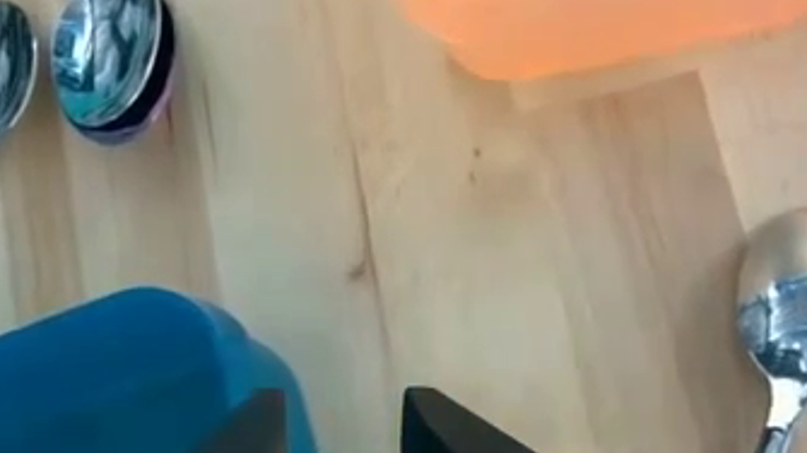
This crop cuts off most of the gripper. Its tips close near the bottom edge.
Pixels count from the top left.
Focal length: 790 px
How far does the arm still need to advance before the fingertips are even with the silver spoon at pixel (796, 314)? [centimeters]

6.8 centimeters.

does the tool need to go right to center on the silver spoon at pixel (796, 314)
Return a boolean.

True

